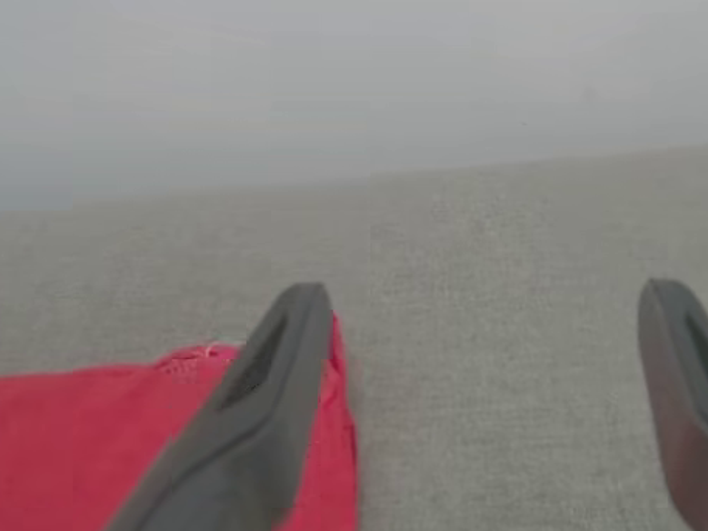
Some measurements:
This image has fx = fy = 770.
Q: How far does the camera sit from the point at (x=6, y=184)?
A: It's roughly 62.8 cm from the lens.
Q: Calculate the distance from the point at (x=318, y=48) to the point at (x=6, y=184).
A: That's roughly 27.1 cm.
Q: What's the distance from my viewpoint to the point at (x=454, y=115)?
A: That's 57.1 cm.
Q: What's the range from the camera to the point at (x=608, y=265)?
A: Approximately 32.7 cm.
Q: Let me know the depth of the point at (x=414, y=33).
A: Estimated at 52.7 cm.
